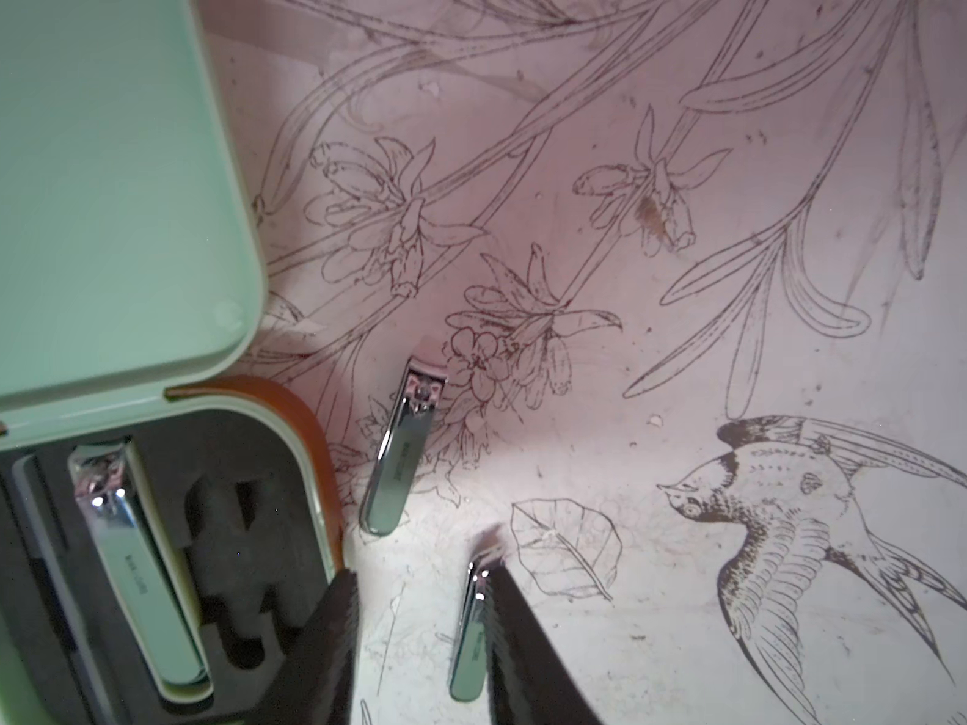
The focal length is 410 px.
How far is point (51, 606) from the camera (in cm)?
12.2
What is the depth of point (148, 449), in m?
0.115
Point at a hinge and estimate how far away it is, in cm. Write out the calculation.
Pixel: (87, 412)
Edges: (5, 427), (164, 399)
Size in pixels = sqrt((164 - 5)^2 + (427 - 399)^2) = 161 px
Physical size: about 4.3 cm
Distance = focal length * physical size / size in pixels = 410 * 4.3 / 161 = 11.0 cm
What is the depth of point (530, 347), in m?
0.129
